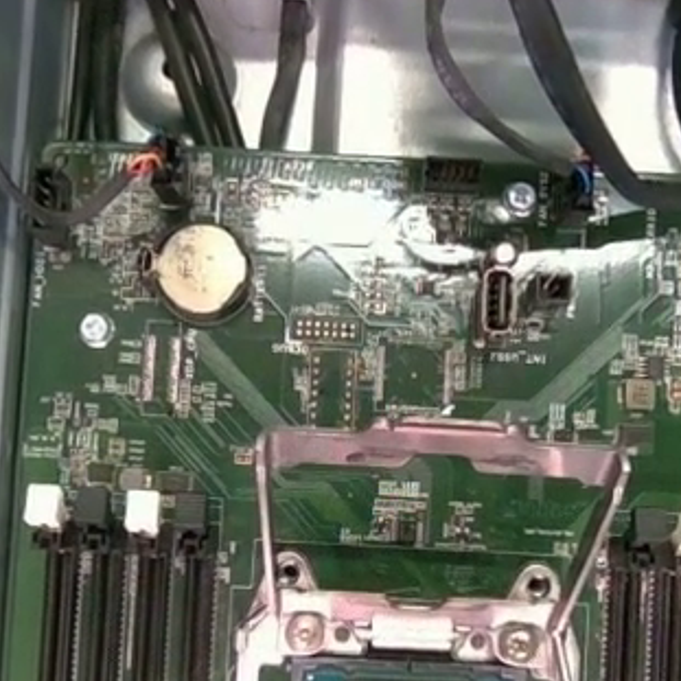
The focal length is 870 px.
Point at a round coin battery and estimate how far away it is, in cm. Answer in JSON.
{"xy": [195, 270], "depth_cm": 19.2}
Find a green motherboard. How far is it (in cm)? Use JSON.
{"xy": [327, 281], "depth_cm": 19.8}
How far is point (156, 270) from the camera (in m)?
0.19
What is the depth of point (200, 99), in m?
0.21
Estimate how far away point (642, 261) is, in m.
0.20
